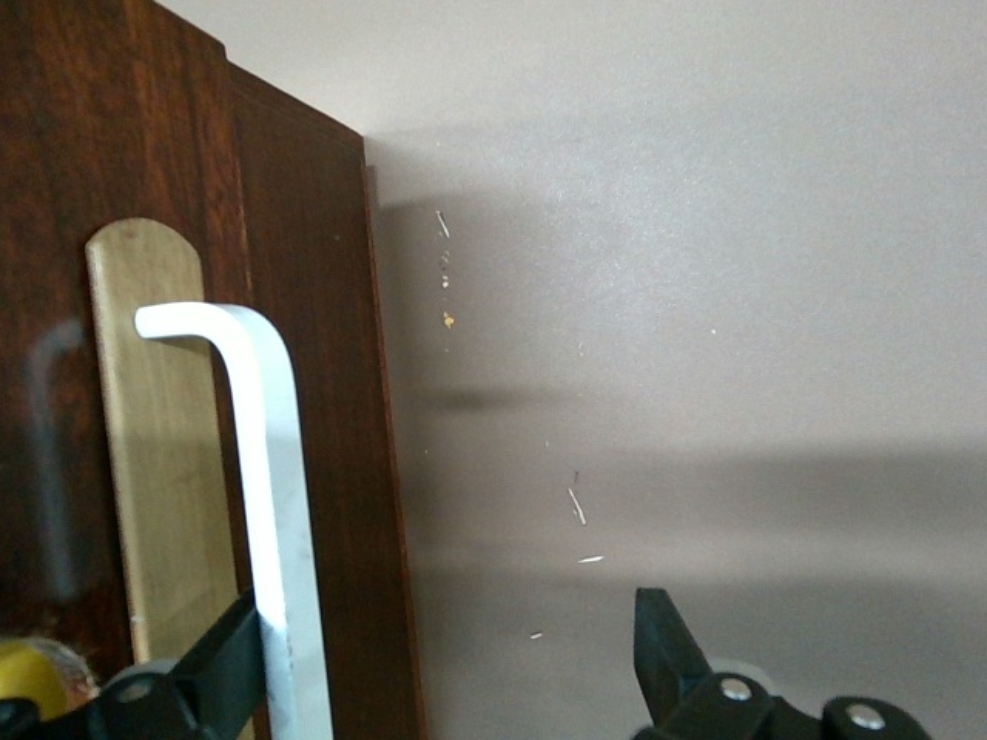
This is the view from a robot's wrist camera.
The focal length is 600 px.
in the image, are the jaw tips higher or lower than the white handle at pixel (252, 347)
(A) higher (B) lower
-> (B)
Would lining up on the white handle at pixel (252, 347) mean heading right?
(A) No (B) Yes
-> (A)
